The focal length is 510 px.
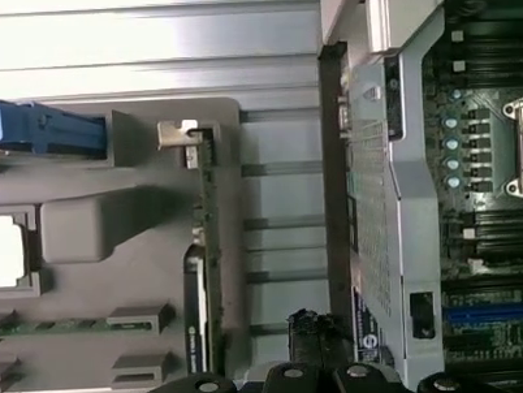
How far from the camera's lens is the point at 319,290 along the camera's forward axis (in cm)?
38.2

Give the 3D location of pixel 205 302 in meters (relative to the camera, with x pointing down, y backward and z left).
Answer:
(0.062, -0.303, 0.032)

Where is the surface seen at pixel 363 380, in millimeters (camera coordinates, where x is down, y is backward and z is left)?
(39, -108, -22)

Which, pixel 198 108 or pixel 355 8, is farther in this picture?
pixel 198 108

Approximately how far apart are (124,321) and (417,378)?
21.7 cm

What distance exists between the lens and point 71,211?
23.6 centimetres

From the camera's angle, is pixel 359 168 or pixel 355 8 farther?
pixel 359 168

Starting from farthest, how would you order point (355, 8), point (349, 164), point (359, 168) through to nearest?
point (349, 164), point (359, 168), point (355, 8)

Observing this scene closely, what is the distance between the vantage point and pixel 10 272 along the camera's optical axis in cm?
36.8

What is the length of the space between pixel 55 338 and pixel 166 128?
21.6cm

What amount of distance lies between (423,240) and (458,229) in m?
0.158

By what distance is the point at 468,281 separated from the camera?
35.9 cm

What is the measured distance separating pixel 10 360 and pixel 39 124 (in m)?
0.220

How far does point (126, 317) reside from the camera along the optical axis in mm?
361

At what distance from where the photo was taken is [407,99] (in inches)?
8.69

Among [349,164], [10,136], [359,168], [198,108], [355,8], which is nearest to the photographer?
[10,136]

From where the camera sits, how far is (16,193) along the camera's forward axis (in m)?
0.378

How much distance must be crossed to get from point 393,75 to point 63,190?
0.259 metres

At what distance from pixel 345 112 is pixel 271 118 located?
0.061m

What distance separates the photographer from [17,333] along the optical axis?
36.1 centimetres

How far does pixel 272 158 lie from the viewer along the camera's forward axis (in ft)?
1.239

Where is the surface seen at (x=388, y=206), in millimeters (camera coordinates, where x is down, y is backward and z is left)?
(4, -227, -57)
